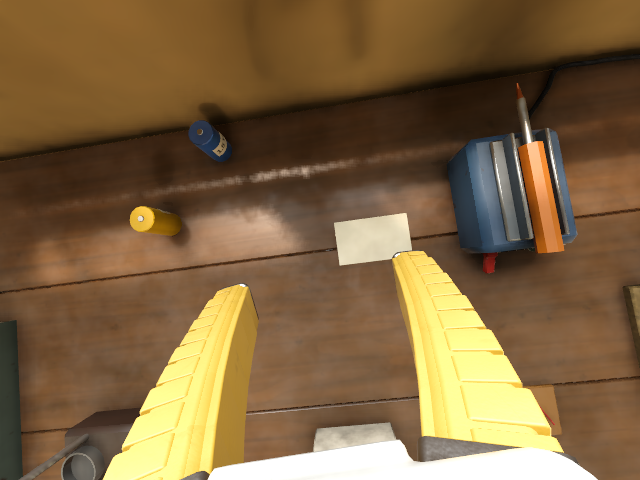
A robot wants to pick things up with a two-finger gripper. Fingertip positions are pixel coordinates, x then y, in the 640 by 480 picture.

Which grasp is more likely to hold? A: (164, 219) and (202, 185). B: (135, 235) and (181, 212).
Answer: B

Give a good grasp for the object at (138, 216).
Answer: [[153, 241], [162, 202]]

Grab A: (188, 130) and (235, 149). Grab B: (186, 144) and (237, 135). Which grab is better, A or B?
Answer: B

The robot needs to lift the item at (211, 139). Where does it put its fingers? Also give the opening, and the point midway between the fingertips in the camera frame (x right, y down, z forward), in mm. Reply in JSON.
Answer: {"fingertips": [[185, 144], [239, 141]], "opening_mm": 77, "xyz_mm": [-146, -131, 360]}

